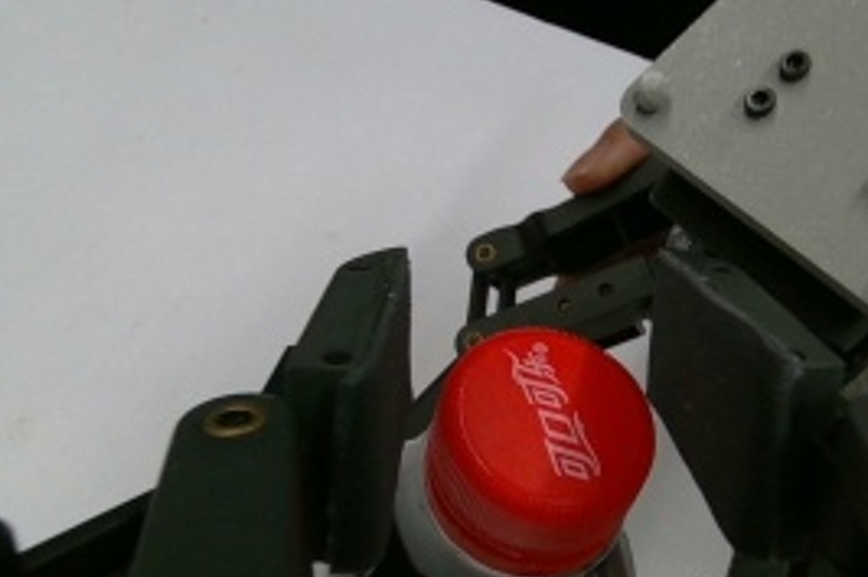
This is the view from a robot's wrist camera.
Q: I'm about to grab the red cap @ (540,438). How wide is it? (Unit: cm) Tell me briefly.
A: I'd say 2.9 cm.
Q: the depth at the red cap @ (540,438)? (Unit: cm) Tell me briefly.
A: I'd say 9.6 cm.
